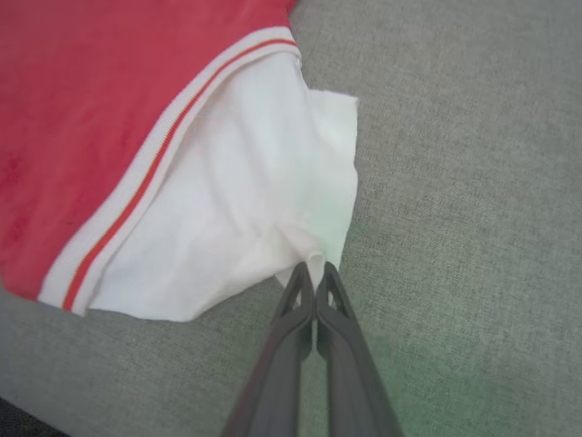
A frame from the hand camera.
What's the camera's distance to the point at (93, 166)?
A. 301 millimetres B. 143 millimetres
B. 143 millimetres
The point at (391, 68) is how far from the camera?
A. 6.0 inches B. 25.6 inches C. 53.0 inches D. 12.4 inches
A. 6.0 inches
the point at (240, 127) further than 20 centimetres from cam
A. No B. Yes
A. No
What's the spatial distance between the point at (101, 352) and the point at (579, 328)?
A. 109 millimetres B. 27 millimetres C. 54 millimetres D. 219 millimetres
D. 219 millimetres
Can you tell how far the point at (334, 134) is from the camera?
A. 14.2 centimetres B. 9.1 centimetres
A. 14.2 centimetres
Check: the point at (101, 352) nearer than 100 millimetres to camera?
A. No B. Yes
A. No
